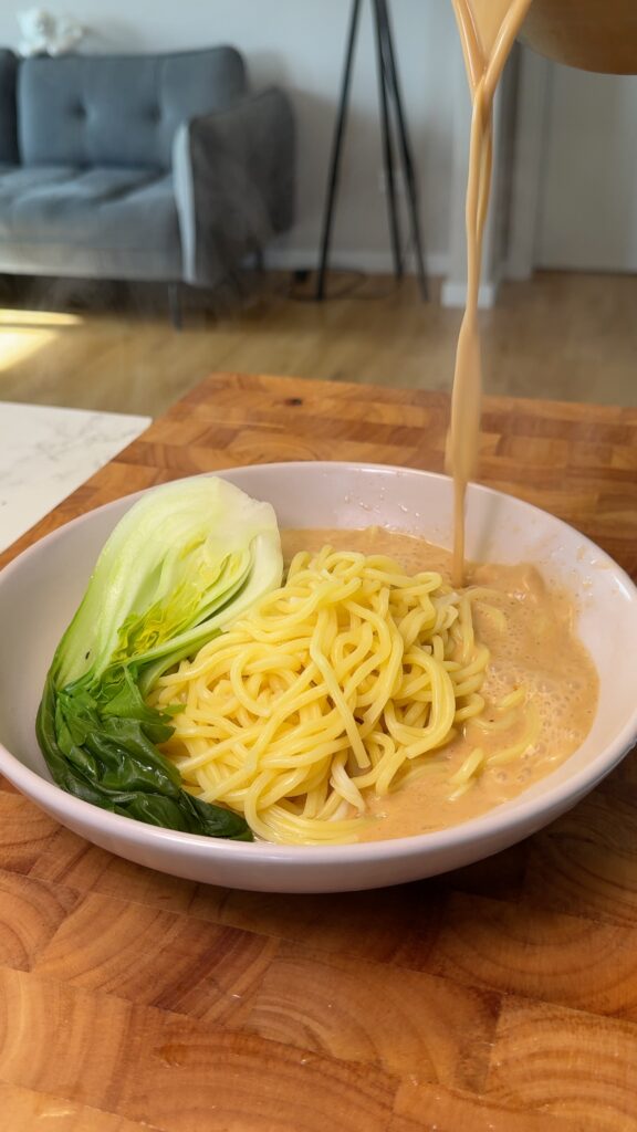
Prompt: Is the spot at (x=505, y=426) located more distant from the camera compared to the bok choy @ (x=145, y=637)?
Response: yes

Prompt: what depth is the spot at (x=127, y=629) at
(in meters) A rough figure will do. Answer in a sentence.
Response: Seen from the camera, the spot at (x=127, y=629) lies at a depth of 0.52 meters.

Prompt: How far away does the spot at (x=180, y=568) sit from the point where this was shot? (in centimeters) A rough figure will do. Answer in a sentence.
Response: The range from the camera to the spot at (x=180, y=568) is 54 centimeters.

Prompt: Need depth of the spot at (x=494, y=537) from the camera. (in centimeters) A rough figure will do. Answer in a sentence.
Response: The z-distance from the camera to the spot at (x=494, y=537) is 59 centimeters.

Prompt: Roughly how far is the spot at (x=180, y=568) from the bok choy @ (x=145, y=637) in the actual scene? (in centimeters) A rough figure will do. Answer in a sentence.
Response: The straight-line distance between the spot at (x=180, y=568) and the bok choy @ (x=145, y=637) is 3 centimeters.

